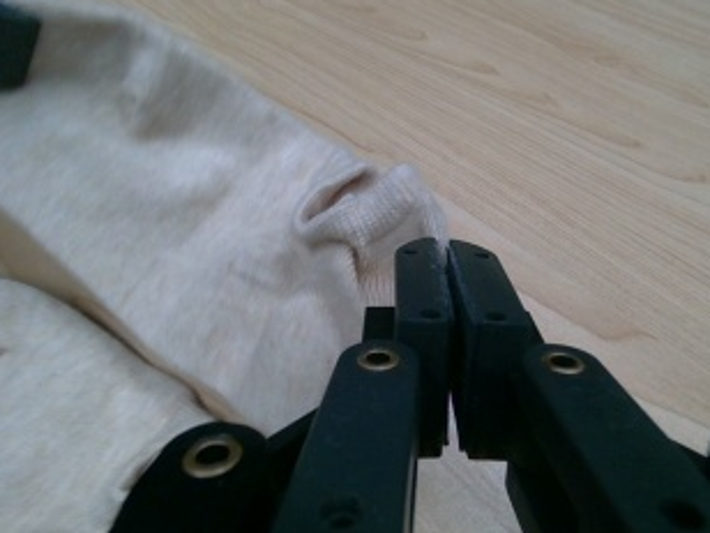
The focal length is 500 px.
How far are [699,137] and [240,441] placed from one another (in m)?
0.26

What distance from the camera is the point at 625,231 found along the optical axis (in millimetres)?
194

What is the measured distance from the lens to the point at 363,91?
0.830 ft

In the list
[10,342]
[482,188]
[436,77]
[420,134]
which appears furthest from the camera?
[436,77]

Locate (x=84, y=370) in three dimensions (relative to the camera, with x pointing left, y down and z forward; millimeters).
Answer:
(84, 32, 164)

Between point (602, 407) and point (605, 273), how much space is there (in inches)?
5.57

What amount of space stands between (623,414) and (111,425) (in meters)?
0.14

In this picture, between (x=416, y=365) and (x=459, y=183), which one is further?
(x=459, y=183)

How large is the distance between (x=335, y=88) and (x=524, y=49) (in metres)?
0.11

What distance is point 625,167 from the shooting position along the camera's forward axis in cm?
21.7

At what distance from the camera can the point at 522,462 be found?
70 millimetres

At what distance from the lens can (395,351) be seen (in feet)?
0.23

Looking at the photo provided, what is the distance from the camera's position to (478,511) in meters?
0.14

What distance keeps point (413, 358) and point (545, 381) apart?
0.057ft

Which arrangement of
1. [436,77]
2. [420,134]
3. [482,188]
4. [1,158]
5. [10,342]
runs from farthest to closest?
[436,77] > [420,134] > [482,188] > [10,342] > [1,158]

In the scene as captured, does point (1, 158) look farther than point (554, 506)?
Yes

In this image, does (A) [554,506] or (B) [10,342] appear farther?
(B) [10,342]

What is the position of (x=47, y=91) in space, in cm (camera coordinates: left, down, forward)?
(8.3, -4.8, 14.3)

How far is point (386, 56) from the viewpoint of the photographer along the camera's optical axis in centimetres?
27.2

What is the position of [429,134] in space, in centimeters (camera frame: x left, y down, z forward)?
(-3.5, -6.1, 23.1)

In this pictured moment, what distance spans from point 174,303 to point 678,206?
203 millimetres

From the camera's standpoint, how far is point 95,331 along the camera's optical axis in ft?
0.57

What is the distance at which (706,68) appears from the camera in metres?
0.27
